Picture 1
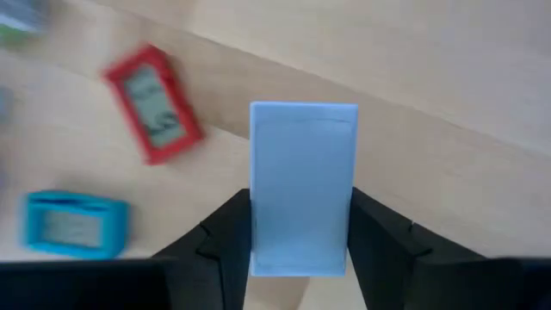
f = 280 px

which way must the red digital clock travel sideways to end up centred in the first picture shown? Right.
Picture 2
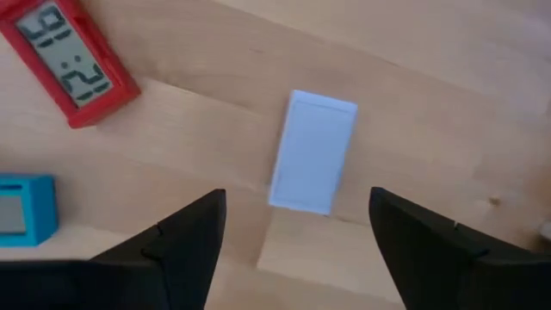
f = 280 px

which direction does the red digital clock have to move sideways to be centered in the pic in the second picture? Right.
